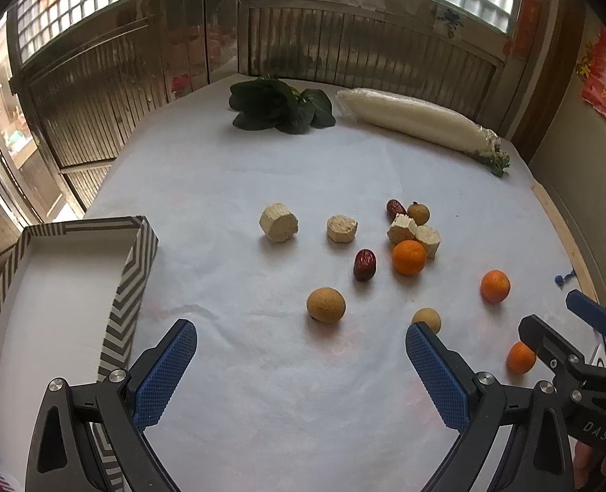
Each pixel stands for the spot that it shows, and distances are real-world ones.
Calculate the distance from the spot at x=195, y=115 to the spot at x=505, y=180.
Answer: Roughly 58.2 centimeters
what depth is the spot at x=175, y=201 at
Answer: Roughly 25.5 centimeters
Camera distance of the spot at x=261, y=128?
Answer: Roughly 35.5 centimeters
